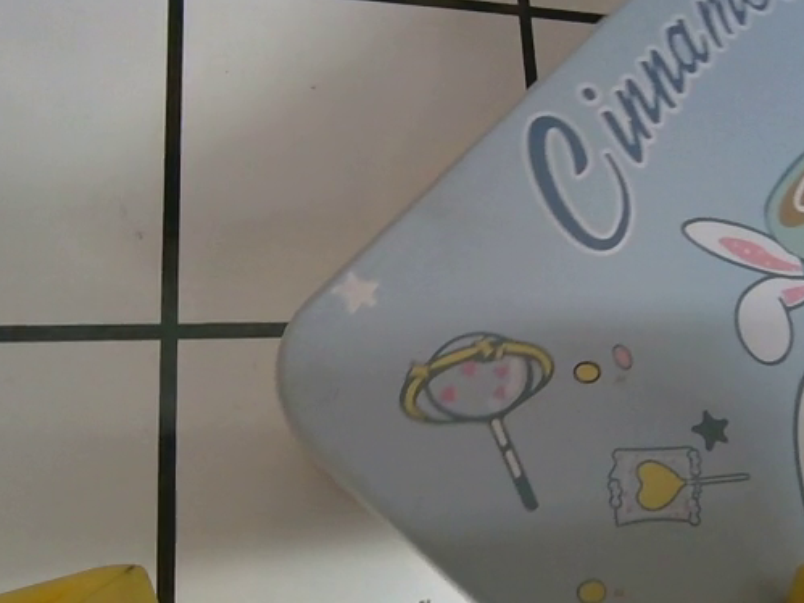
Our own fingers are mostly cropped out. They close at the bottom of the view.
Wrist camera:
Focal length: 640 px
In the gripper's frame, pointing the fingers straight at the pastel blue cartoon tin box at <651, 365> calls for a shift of 1.1 inches to the right and 1.2 inches up.
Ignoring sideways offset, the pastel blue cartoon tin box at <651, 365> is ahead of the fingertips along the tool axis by 0.6 inches.
